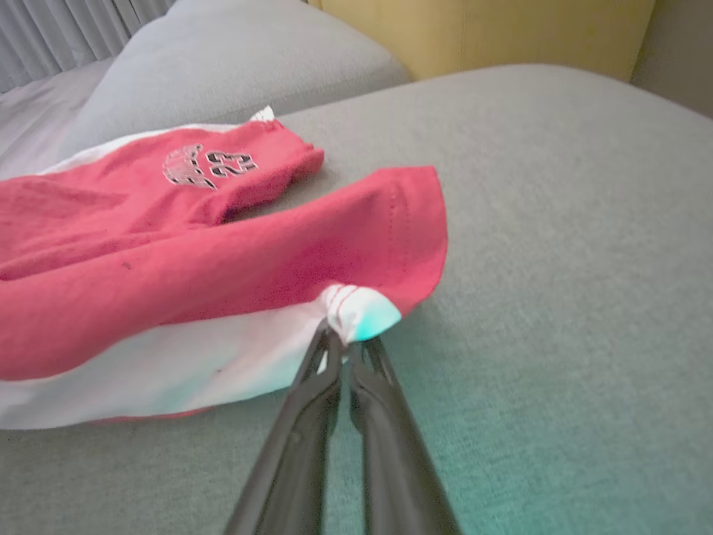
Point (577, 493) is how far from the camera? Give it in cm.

11.1 cm

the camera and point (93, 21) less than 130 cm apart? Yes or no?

No

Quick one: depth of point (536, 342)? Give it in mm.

146 mm

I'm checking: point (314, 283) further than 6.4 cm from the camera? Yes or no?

Yes

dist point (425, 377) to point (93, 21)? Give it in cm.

381.7 cm

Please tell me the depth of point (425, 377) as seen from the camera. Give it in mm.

141 mm

